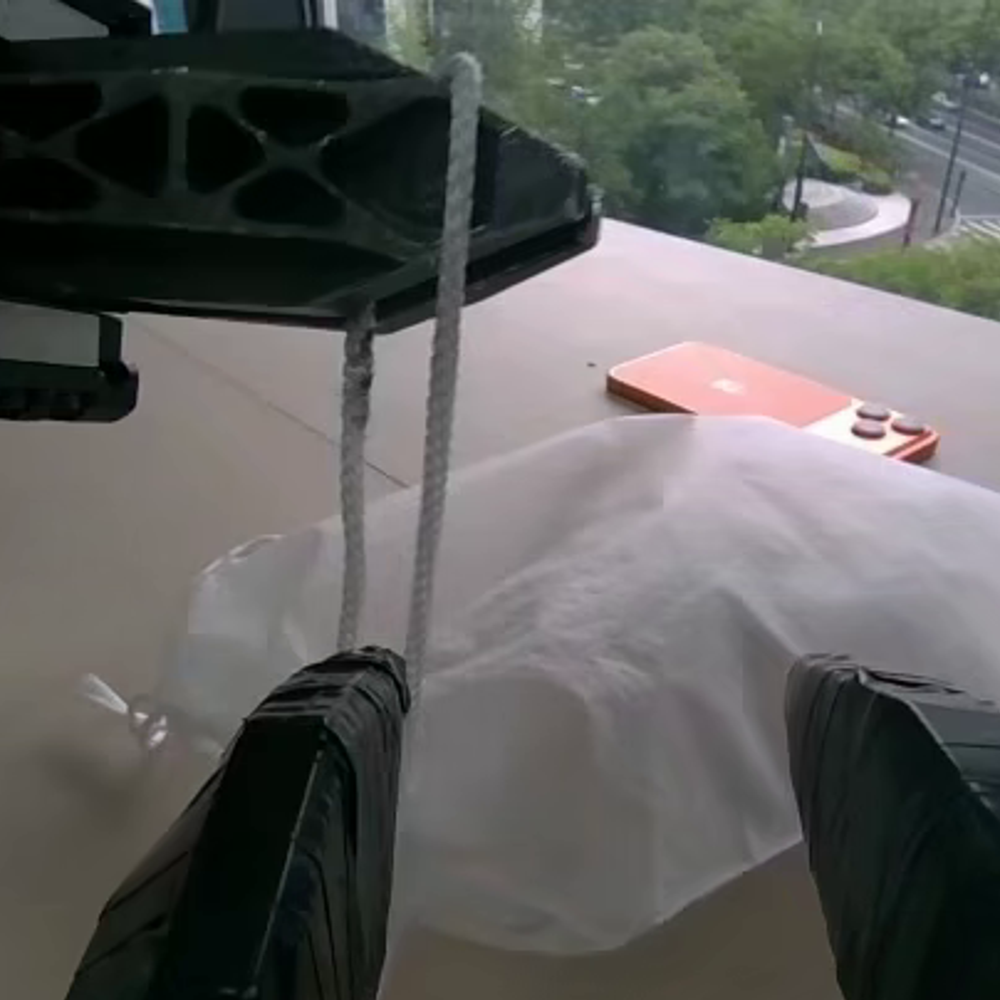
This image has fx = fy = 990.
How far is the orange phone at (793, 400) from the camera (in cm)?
48.2
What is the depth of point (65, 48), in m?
0.098
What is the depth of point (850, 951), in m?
0.082
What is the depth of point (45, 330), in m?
0.130
